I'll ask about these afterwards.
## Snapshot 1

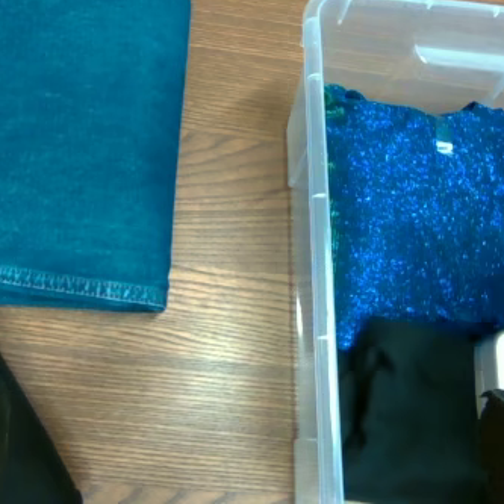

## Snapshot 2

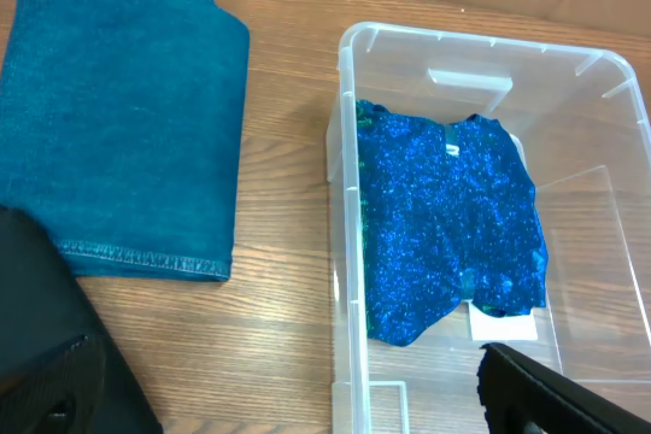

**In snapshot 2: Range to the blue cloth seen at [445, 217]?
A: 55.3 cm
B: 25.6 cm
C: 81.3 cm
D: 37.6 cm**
D: 37.6 cm

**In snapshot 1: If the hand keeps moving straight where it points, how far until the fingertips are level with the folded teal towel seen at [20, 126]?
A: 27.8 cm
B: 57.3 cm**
A: 27.8 cm

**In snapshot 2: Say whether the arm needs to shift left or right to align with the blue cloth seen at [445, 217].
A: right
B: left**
A: right

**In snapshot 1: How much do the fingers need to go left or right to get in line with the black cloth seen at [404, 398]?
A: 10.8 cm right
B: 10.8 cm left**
A: 10.8 cm right

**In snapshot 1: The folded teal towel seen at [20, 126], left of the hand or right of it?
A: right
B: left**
B: left

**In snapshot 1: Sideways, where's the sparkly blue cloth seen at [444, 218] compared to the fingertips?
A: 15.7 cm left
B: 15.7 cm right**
B: 15.7 cm right

